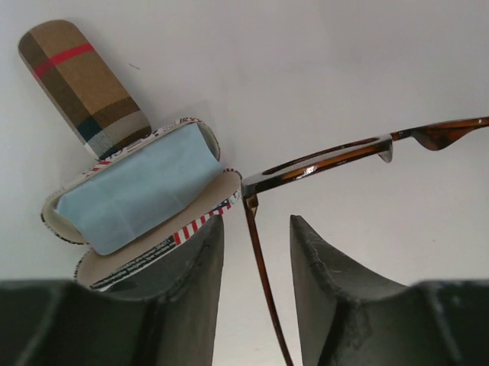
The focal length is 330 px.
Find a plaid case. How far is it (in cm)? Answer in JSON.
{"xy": [106, 120], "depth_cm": 28.9}
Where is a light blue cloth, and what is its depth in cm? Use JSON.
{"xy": [135, 194], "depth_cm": 28.8}
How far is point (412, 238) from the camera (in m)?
0.316
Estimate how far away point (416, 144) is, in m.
0.333
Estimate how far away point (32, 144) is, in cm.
31.9
